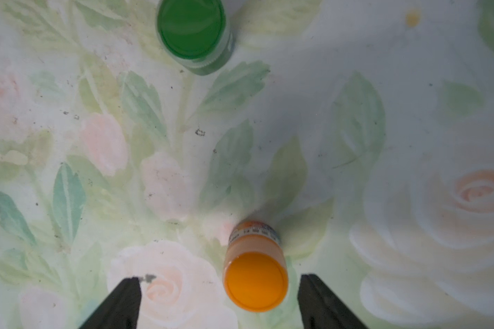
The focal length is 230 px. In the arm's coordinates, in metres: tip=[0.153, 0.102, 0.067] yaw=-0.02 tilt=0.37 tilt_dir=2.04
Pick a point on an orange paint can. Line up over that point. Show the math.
Orange paint can: pixel (255, 263)
Going straight down, the gripper lands at: (229, 228)
Gap right in the picture ~ 0.016 m
Gap up in the picture ~ -0.003 m
Picture right, in the arm's axes = (cos(yaw), sin(yaw)) = (cos(-0.02), sin(-0.02)) = (1.000, -0.020)
Picture up, in the arm's axes = (-sin(yaw), cos(yaw)) = (0.020, 1.000)
Move = gap right * picture right + gap up * picture up = 0.016 * (1.000, -0.020) + (-0.003) * (0.020, 1.000) = (0.016, -0.003) m
New position = tip + move = (0.153, 0.102) + (0.016, -0.003) = (0.169, 0.099) m
Distance to move = sqrt(0.016**2 + (-0.003)**2) = 0.016 m
Lined up before the move (within 0.02 m)? 0.016 < 0.02, so yes
